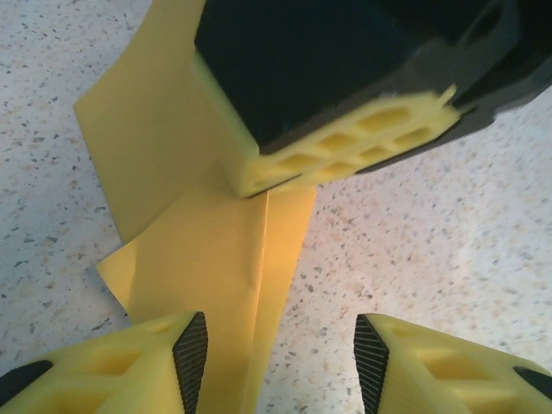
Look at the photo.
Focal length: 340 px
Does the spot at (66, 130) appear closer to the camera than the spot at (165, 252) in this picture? No.
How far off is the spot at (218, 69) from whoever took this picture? 76mm.
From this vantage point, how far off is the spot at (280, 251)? 146mm.
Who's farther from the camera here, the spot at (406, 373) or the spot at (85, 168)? The spot at (85, 168).
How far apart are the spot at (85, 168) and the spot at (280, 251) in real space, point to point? 101mm.
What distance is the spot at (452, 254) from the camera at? 169mm.
